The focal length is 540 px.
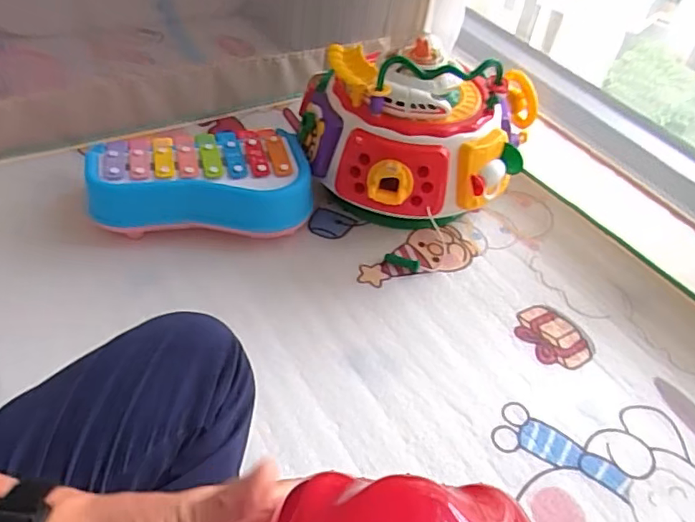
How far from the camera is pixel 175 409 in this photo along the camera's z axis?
0.41 m

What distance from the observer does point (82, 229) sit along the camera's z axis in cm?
77.4

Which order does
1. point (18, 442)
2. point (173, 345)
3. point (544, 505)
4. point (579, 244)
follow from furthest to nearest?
point (579, 244), point (544, 505), point (173, 345), point (18, 442)

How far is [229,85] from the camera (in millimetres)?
992

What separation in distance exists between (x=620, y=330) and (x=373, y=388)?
1.213 feet

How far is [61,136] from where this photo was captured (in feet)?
2.70

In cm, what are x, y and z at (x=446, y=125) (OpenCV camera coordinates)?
(14.1, -19.5, 77.8)

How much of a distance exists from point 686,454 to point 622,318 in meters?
0.20

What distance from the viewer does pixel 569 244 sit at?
0.86 metres

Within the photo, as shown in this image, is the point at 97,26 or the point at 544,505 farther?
the point at 97,26

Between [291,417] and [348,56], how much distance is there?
51.6cm

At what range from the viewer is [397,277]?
795 millimetres

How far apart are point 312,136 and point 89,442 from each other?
21.75 inches

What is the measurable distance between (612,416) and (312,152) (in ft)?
1.78

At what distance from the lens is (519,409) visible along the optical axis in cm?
65.1

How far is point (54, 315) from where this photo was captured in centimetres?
69.6

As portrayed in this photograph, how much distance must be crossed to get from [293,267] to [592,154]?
0.51m

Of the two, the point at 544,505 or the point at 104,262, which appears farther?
the point at 104,262

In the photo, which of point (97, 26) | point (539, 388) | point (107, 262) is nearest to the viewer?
point (539, 388)

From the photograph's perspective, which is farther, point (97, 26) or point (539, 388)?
point (97, 26)

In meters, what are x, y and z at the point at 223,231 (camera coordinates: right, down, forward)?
(-0.179, -0.043, 0.778)

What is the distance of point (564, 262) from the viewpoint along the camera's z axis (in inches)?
33.00

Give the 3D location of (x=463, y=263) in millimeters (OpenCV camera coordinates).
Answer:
(177, 4, 827)
